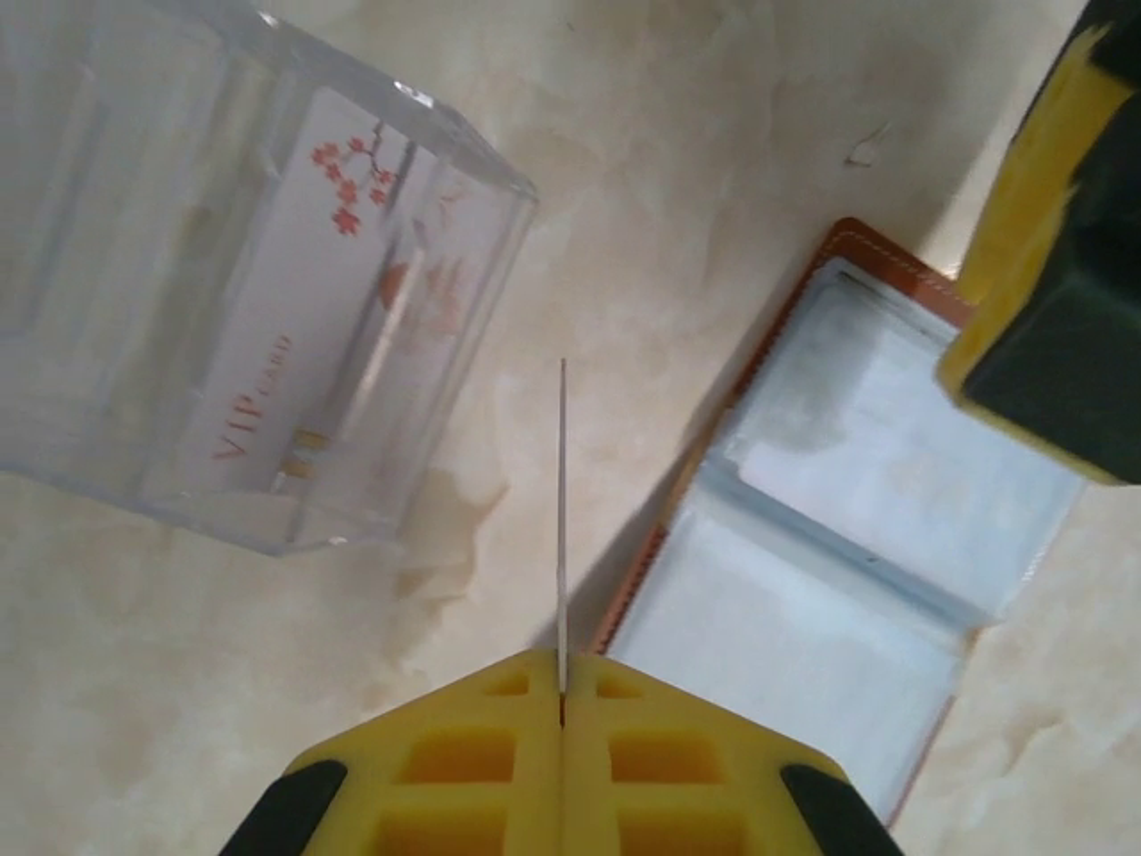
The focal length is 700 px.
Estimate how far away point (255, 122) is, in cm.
18.5
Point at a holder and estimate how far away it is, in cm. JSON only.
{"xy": [838, 534], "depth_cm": 19.2}
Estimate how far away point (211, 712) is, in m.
0.206
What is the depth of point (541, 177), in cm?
19.0
